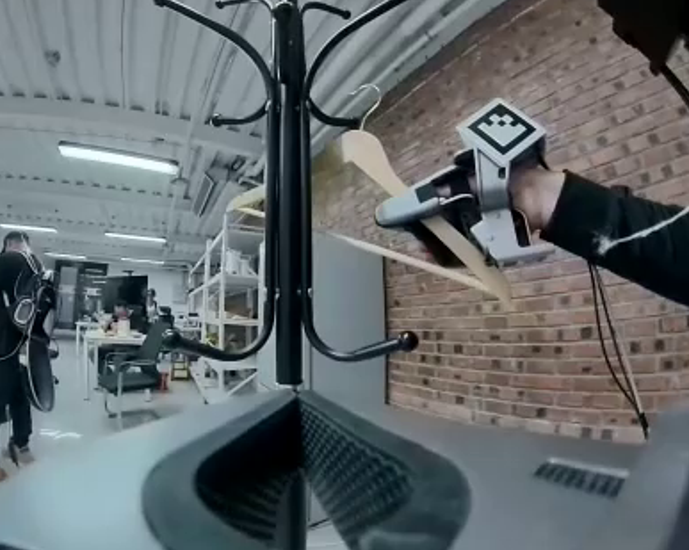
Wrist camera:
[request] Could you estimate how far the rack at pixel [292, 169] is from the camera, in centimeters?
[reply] 30.6
